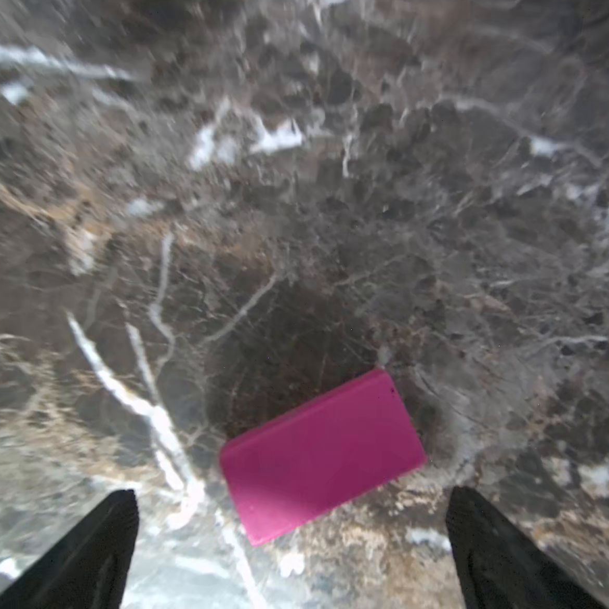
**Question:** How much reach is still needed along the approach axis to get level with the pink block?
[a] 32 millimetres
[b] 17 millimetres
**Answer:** b

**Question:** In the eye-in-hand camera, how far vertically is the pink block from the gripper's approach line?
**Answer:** up: 3 millimetres

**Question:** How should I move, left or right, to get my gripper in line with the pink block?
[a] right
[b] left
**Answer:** a

